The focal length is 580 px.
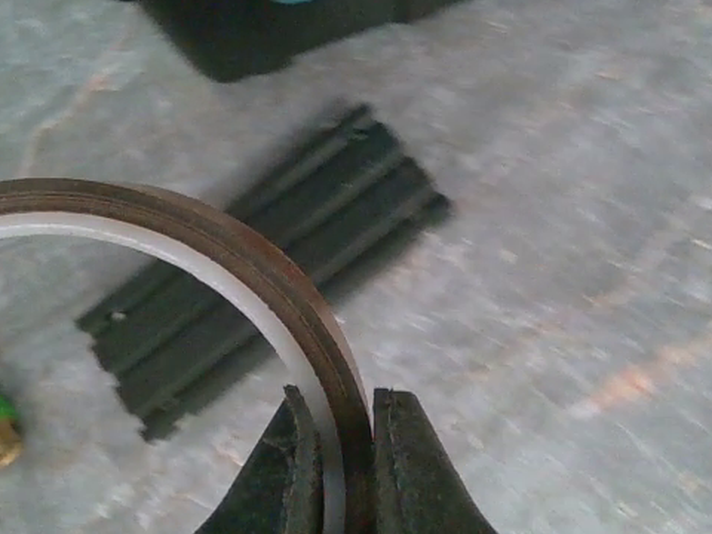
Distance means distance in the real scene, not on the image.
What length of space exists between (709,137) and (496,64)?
93 millimetres

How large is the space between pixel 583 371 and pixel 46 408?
0.225m

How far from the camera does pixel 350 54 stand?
263 mm

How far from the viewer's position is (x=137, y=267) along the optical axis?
25.8 cm

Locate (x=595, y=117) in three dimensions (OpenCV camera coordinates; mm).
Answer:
(102, -63, 242)

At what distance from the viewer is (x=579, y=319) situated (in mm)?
228

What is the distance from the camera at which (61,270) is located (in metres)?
0.263

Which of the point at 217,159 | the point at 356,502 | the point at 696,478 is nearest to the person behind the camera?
the point at 356,502

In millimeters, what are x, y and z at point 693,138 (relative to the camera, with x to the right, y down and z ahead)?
(139, -53, 235)

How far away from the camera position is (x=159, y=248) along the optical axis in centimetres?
8.4

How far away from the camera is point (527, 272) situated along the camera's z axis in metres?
0.234

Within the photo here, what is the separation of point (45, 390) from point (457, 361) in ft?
0.585

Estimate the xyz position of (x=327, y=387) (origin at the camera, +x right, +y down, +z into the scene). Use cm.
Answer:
(-0.4, 1.7, 8.4)

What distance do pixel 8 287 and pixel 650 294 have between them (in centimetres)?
27.8

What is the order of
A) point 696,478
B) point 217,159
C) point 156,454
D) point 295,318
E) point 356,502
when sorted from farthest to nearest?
point 217,159
point 156,454
point 696,478
point 295,318
point 356,502

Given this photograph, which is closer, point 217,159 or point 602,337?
point 602,337

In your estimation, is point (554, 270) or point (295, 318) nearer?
point (295, 318)

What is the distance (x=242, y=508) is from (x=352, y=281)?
17.5 centimetres

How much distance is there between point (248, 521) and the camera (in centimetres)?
6.2

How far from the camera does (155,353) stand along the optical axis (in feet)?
0.751

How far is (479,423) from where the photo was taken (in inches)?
8.89

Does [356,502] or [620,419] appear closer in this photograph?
[356,502]

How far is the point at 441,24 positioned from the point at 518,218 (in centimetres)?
9.8
